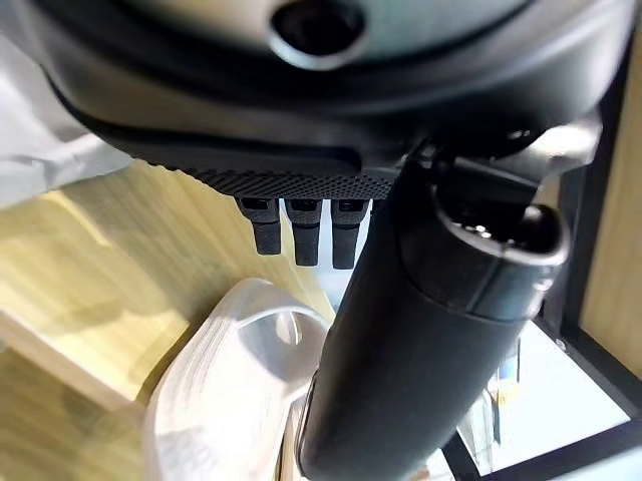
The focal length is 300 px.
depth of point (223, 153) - 6.1 cm
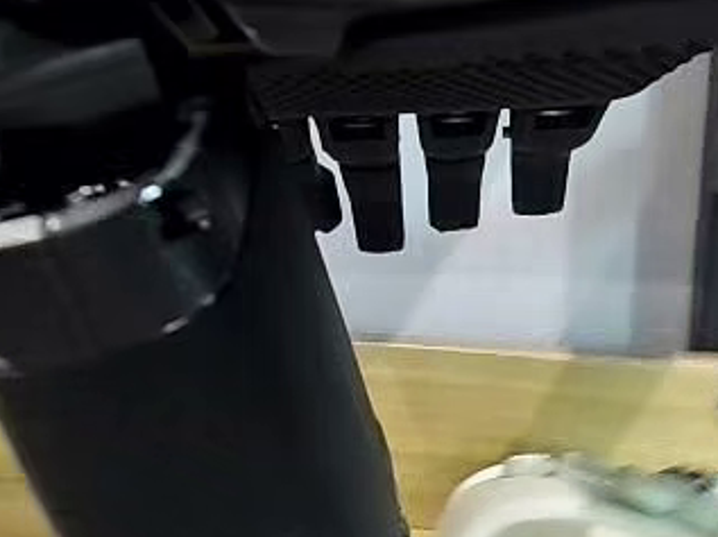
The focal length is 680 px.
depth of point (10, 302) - 5.6 cm
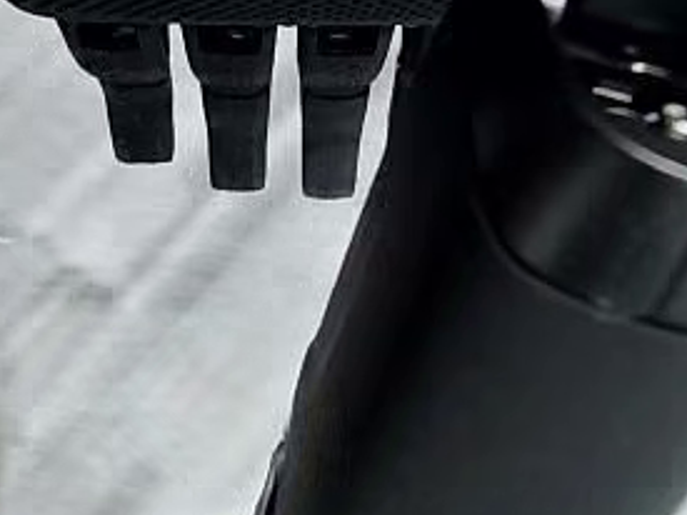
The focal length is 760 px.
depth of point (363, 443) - 6.7 cm
